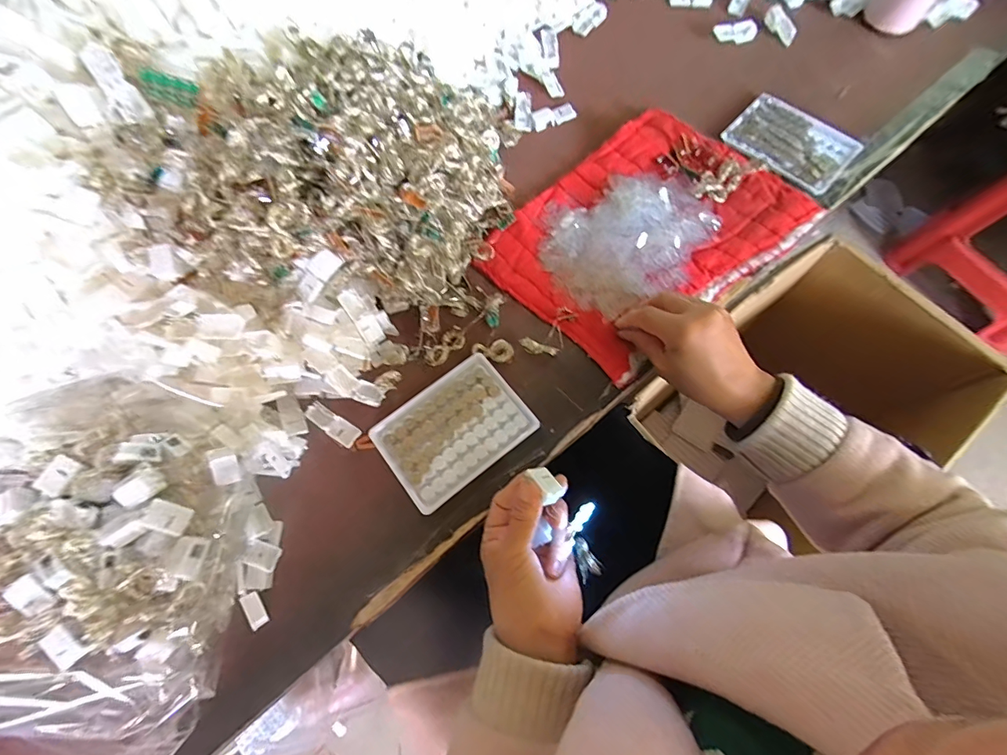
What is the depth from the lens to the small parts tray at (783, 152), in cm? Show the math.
Opposite edges: (741, 111), (842, 172)
Physical size parallel to the image plane ~ 13.5 cm
Apparent size = sqrt((842 - 741)**2 + (172 - 111)**2) = 118 px
Focal length ~ 450 px
Depth = focal length * physical size / apparent size = 450 * 13.5 / 118 = 51.5 cm
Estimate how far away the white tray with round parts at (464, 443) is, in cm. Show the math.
Opposite edges: (396, 478), (511, 387)
Physical size parallel to the image plane ~ 13.5 cm
Apparent size = sqrt((511 - 396)**2 + (478 - 387)**2) = 147 px
Depth = focal length * physical size / apparent size = 450 * 13.5 / 147 = 41.3 cm
